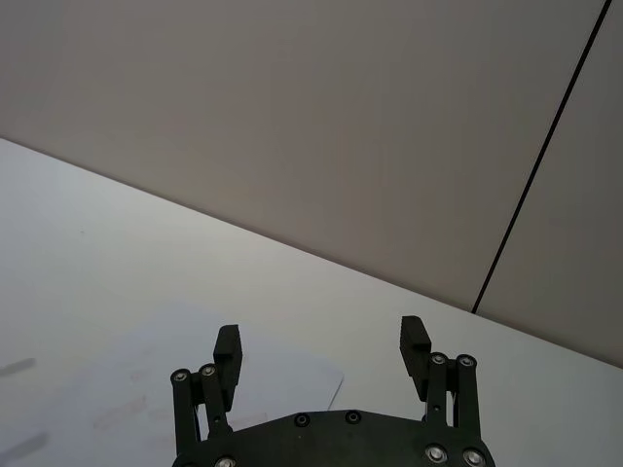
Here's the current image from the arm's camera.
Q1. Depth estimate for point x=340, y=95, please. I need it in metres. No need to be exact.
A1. approximately 0.43 m

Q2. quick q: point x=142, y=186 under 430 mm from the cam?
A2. nope

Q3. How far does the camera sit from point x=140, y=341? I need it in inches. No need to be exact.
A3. approximately 15 in

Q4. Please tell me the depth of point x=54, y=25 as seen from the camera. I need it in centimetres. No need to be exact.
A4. approximately 57 cm

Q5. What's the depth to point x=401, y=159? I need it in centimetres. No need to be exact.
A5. approximately 43 cm

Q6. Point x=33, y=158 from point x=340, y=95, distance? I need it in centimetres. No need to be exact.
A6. approximately 58 cm

